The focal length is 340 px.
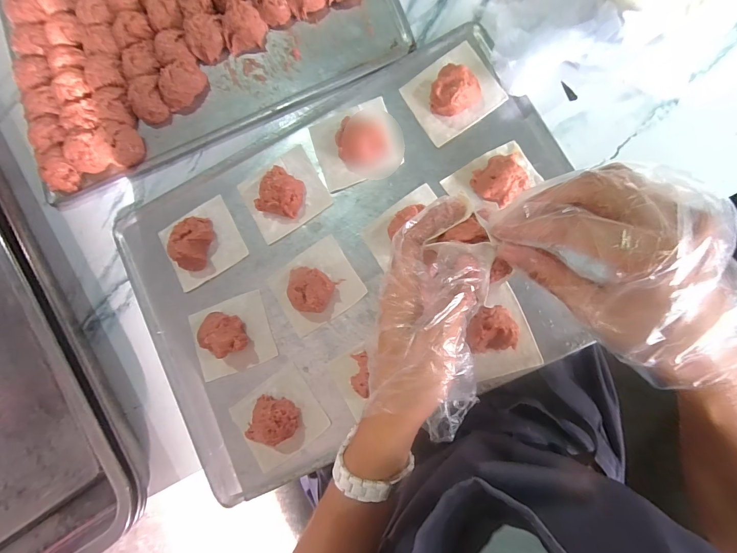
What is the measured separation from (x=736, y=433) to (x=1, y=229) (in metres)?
0.601

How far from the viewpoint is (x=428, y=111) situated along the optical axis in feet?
1.138

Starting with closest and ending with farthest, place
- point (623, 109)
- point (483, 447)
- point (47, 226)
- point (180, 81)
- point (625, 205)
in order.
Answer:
point (625, 205) → point (483, 447) → point (623, 109) → point (180, 81) → point (47, 226)

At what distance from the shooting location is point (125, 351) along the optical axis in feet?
1.250

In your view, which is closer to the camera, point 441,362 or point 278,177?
point 441,362

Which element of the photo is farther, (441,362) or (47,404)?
(47,404)

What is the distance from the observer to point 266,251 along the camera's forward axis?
0.366m

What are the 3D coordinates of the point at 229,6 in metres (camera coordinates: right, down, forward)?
(-0.148, -0.288, 0.360)

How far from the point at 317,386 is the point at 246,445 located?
0.095m

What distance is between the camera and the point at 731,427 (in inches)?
6.85

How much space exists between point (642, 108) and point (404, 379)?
0.345 meters

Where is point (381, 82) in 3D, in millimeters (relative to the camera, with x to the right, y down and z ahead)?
(14, -204, 355)

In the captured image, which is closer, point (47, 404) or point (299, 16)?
point (299, 16)

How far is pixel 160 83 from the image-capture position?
1.216 ft

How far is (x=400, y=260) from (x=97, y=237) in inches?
15.25

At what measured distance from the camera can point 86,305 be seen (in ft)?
1.295

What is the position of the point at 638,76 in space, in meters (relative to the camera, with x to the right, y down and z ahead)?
(0.255, -0.189, 0.319)

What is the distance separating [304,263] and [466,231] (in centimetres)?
19.3

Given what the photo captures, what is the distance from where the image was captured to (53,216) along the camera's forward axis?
1.337 feet

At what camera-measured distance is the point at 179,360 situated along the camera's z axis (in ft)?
1.204

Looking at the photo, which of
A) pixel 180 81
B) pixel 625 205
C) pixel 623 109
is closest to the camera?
pixel 625 205

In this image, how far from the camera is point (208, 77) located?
0.388 meters

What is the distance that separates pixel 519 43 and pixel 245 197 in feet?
1.047
